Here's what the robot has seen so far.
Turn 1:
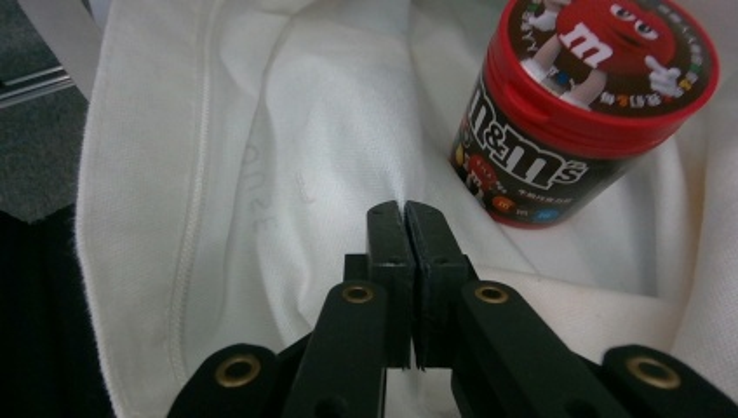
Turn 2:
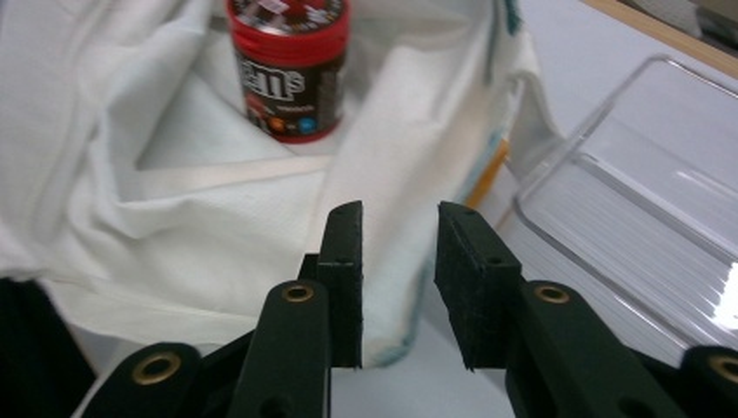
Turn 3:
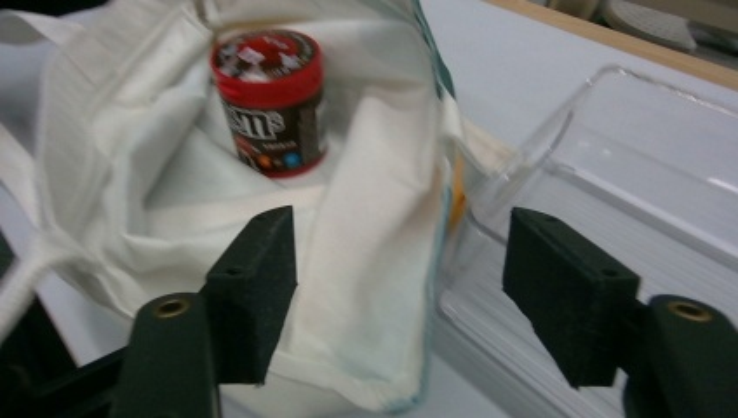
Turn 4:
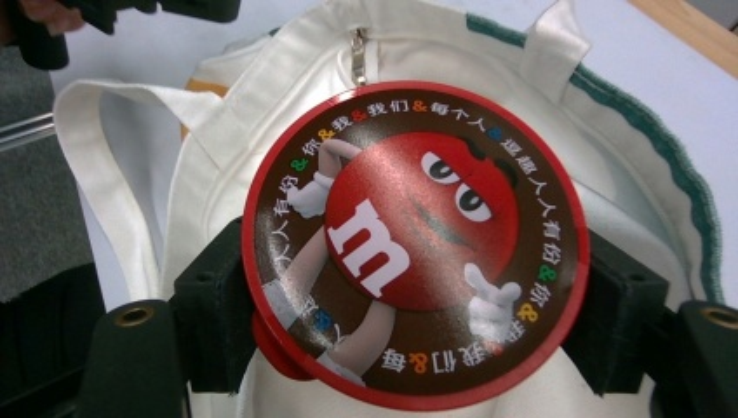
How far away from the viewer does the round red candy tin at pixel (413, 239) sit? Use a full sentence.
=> Relative to the camera, the round red candy tin at pixel (413, 239) sits at a depth of 75 mm.
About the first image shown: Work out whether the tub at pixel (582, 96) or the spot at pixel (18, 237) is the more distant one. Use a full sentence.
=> Of the tub at pixel (582, 96) and the spot at pixel (18, 237), the one sitting further away is the spot at pixel (18, 237).
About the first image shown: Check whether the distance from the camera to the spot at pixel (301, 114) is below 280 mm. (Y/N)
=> Y.
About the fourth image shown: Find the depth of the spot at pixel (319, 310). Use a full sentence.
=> From where the picture was taken, the spot at pixel (319, 310) is about 70 mm away.
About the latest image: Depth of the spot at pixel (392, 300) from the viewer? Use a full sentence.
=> Along the camera's viewing axis, the spot at pixel (392, 300) is 71 mm out.
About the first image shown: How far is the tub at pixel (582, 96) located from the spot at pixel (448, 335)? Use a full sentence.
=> The 3D distance between the tub at pixel (582, 96) and the spot at pixel (448, 335) comes to 74 mm.
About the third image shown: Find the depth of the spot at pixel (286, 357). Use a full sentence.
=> The spot at pixel (286, 357) lies at roughly 168 mm from the camera.
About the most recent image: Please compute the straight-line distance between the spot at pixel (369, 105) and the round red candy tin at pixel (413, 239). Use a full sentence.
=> The distance from the spot at pixel (369, 105) to the round red candy tin at pixel (413, 239) is 32 mm.
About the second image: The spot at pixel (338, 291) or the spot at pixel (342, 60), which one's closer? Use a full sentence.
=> Between the spot at pixel (342, 60) and the spot at pixel (338, 291), the lens is nearest to the spot at pixel (338, 291).
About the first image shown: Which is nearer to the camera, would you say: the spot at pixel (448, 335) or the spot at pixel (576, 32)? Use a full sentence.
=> The spot at pixel (448, 335) and the spot at pixel (576, 32) differ in depth, and the closer of them is the spot at pixel (448, 335).
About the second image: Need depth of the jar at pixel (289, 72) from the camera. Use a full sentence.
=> The camera depth at the jar at pixel (289, 72) is 193 mm.
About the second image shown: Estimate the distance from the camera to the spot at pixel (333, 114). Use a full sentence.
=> The spot at pixel (333, 114) lies at roughly 234 mm from the camera.
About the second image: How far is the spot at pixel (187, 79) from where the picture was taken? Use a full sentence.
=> The depth of the spot at pixel (187, 79) is 240 mm.
